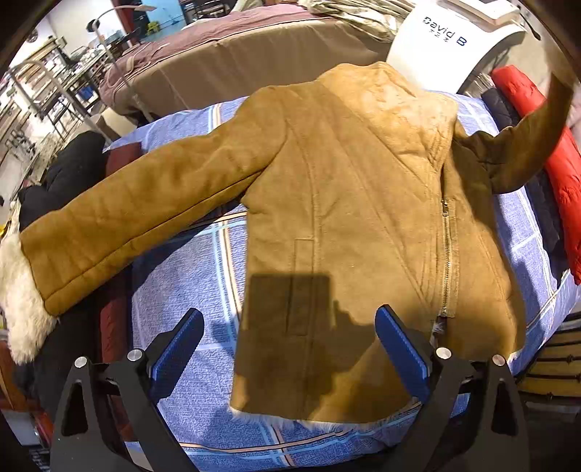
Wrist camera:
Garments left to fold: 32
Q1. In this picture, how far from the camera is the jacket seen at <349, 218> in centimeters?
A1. 27.8 cm

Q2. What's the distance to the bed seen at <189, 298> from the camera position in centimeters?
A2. 26.7 cm

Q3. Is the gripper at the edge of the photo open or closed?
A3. The gripper is open.

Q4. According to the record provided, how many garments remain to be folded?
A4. 32 garments

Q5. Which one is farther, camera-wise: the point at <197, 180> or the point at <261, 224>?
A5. the point at <261, 224>

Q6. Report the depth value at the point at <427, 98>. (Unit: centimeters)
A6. 30.2 cm

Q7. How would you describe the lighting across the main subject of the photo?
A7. The scene is brightly lit, with a distinct shadow falling across the lower part of the main subject.

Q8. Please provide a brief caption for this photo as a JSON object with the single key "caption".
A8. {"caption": "A brown jacket with a zipper spread out on blue plaid fabric"}

